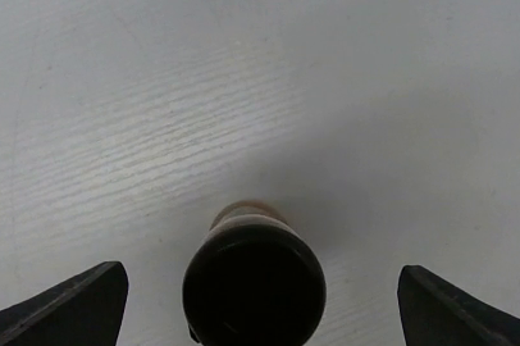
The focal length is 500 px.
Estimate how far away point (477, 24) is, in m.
0.24
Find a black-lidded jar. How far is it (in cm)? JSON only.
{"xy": [255, 281], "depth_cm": 13.5}
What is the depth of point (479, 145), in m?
0.24
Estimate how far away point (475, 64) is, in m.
0.24
